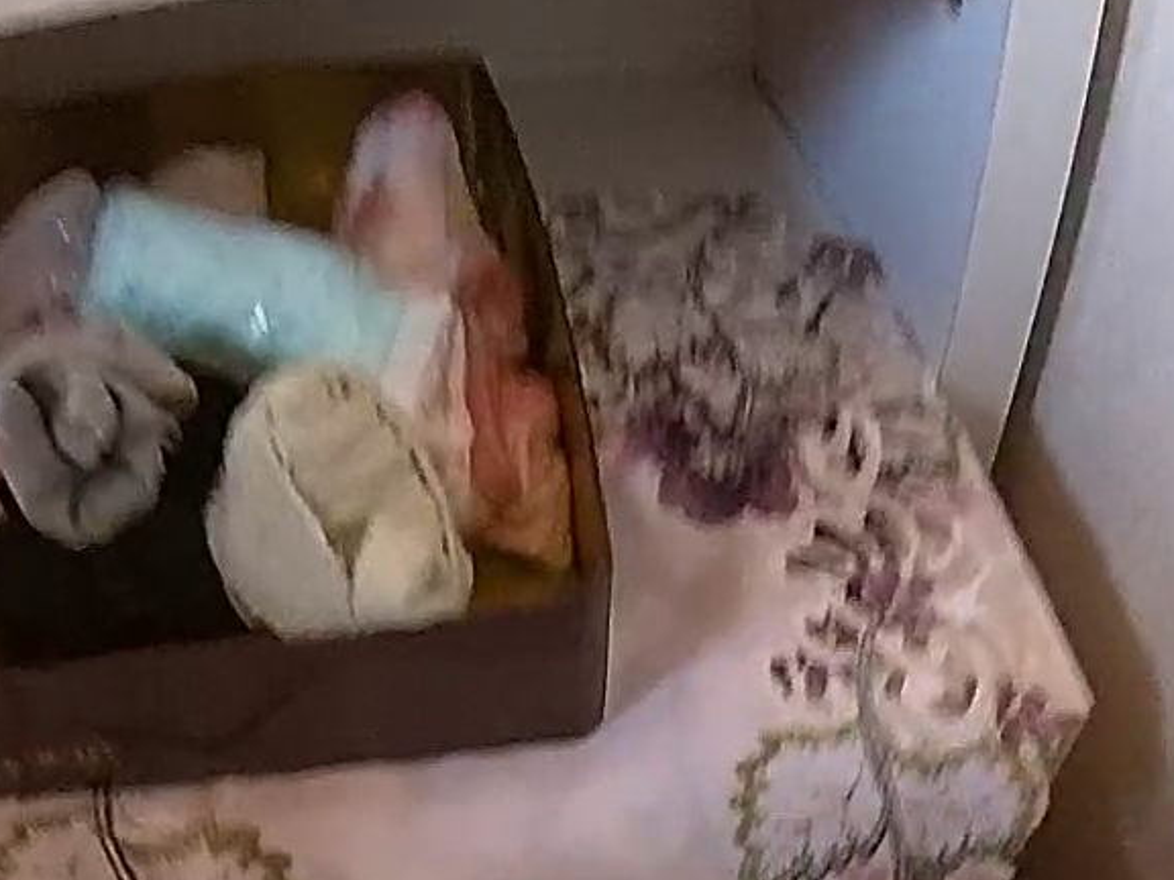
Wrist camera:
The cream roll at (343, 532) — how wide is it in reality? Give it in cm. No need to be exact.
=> Somewhere near 5 cm.
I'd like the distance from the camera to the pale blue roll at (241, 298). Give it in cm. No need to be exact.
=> About 33 cm.
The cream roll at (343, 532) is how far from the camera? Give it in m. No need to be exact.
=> I'd estimate 0.29 m.
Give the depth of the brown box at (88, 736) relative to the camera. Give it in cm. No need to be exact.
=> About 31 cm.
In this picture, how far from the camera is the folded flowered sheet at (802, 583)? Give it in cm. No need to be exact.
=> About 34 cm.
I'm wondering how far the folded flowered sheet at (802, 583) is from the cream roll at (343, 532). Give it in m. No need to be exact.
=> Approximately 0.12 m.
